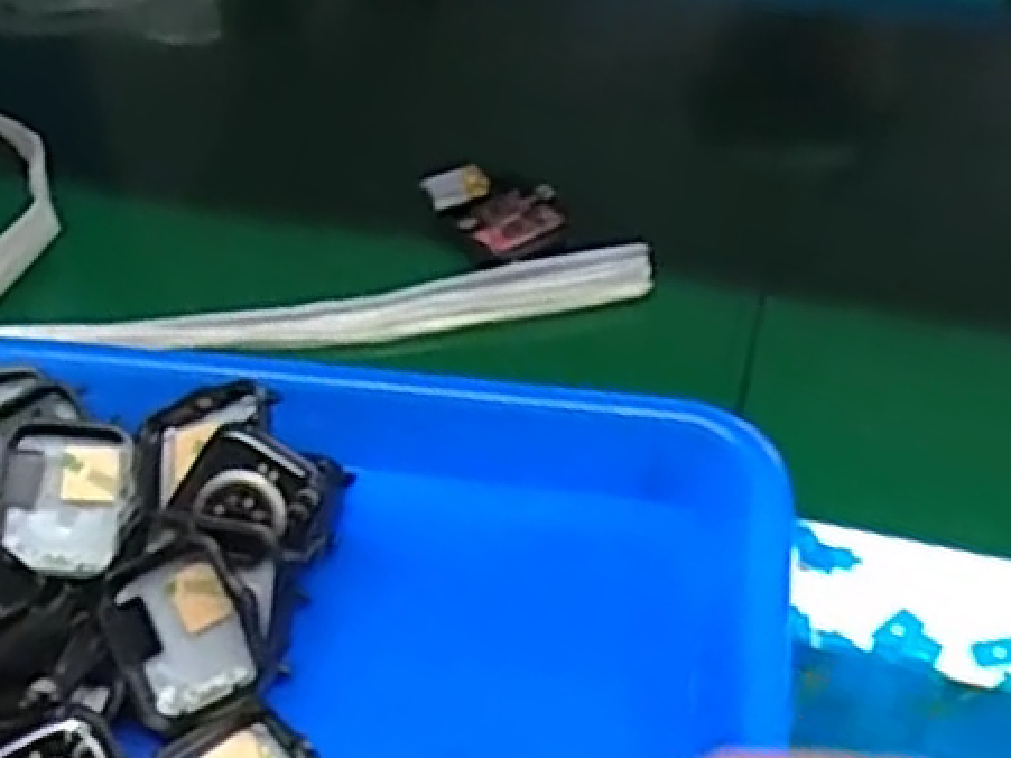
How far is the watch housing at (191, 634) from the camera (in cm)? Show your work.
Opposite edges: (145, 552), (220, 710)
Physical size: about 4.5 cm
Size in the image = sqrt((220 - 145)^2 + (710 - 552)^2) = 175 px
Focal length: about 1370 px
Depth = focal length * physical size / size in the image = 1370 * 4.5 / 175 = 35.2 cm
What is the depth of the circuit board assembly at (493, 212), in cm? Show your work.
Opposite edges: (419, 182), (568, 225)
Physical size: about 5.6 cm
Size in the image = sqrt((568 - 419)^2 + (225 - 182)^2) = 155 px
Depth = focal length * physical size / size in the image = 1370 * 5.6 / 155 = 49.5 cm
